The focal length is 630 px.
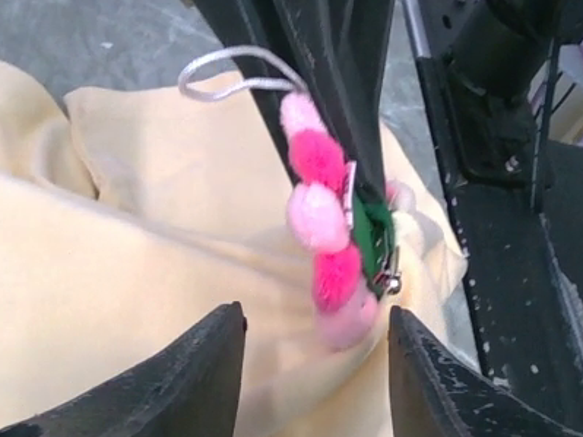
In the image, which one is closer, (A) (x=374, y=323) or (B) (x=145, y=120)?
(A) (x=374, y=323)

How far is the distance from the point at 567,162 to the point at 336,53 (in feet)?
1.118

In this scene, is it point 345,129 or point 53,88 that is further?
point 53,88

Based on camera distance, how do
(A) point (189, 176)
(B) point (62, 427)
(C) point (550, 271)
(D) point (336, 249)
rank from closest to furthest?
1. (B) point (62, 427)
2. (D) point (336, 249)
3. (A) point (189, 176)
4. (C) point (550, 271)

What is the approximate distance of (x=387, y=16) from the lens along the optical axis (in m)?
0.187

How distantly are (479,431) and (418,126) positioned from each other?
1.217ft

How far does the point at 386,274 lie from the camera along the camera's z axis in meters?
0.153

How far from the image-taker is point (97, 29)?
406 mm

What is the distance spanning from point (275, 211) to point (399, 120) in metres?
0.127

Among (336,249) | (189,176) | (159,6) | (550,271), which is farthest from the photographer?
(159,6)

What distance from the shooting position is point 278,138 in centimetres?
16.0

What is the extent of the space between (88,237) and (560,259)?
0.908 ft

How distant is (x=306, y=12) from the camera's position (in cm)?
14.9

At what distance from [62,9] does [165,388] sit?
0.373 m

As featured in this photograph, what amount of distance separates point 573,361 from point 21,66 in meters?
0.356

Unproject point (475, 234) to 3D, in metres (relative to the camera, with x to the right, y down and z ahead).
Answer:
(0.114, 0.010, 0.382)

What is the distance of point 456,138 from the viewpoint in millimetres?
422

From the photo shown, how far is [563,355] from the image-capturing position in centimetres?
34.6

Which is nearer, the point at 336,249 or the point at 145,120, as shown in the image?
the point at 336,249

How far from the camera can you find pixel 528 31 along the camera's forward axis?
1.310ft

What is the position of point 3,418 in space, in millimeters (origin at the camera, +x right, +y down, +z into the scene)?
(-114, 80, 256)

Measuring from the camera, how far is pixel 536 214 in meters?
0.405

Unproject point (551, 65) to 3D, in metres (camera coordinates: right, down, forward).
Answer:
(0.161, -0.095, 0.381)
